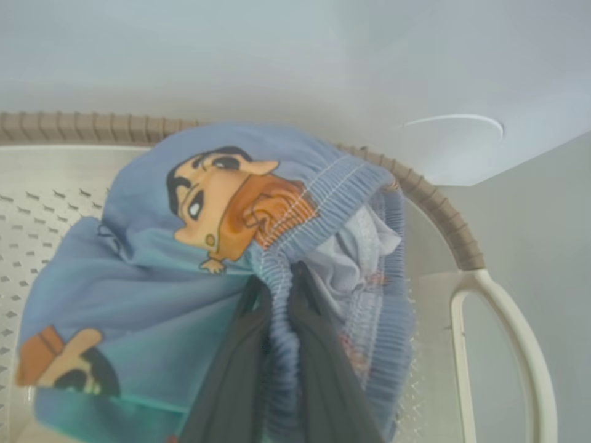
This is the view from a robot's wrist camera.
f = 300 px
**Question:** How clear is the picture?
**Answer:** It is hazy and a little soft, with washed-out, low-contrast colours.

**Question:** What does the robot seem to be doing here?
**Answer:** It seems to be handling a piece of clothing in a laundry basket.

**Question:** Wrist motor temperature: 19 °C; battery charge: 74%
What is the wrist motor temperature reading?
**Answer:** 19 °C

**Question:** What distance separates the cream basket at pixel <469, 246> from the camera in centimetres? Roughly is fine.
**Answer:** 14 centimeters

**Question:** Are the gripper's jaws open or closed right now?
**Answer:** They look nearly closed, with the dark fingers close together at the fabric.

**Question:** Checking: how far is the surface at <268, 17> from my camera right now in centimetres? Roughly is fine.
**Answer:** 9 centimeters

